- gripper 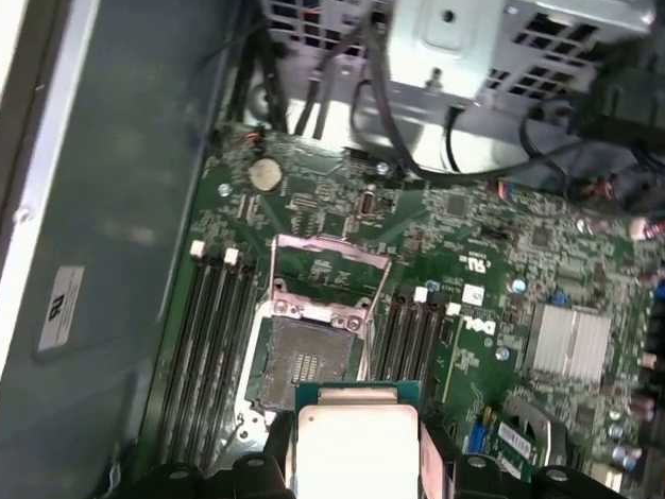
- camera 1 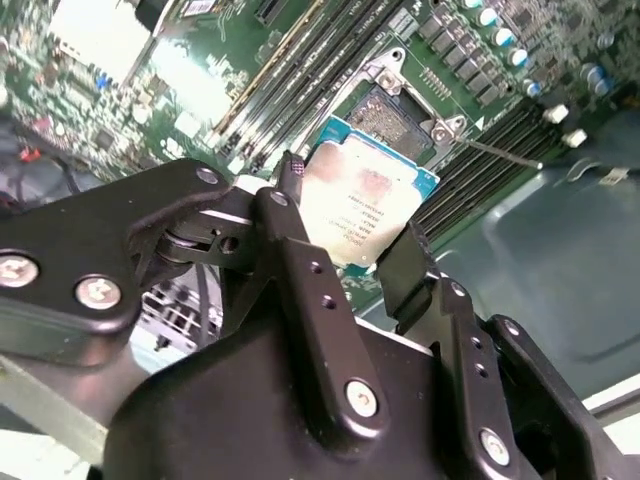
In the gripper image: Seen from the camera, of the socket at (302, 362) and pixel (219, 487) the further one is the socket at (302, 362).
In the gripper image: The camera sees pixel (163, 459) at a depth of 254mm.
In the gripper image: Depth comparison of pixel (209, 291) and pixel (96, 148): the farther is pixel (209, 291).
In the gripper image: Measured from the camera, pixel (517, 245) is 271mm away.
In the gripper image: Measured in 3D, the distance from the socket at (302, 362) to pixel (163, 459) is 104mm.
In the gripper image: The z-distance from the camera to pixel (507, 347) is 267mm.
